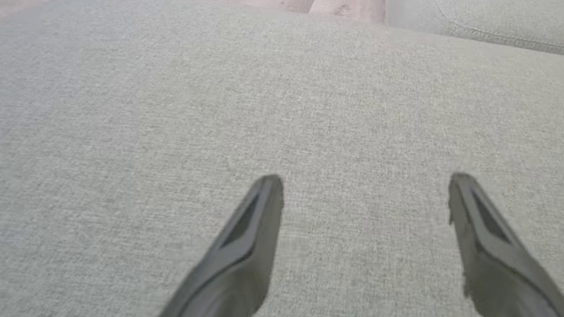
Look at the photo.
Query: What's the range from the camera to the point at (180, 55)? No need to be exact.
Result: approximately 330 mm
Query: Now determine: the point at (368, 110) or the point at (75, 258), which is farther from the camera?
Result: the point at (368, 110)
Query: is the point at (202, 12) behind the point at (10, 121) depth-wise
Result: yes
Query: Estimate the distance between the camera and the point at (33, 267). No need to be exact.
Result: approximately 189 mm
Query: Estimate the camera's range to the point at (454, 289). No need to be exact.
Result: approximately 176 mm
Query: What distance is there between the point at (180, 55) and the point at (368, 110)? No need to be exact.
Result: approximately 149 mm
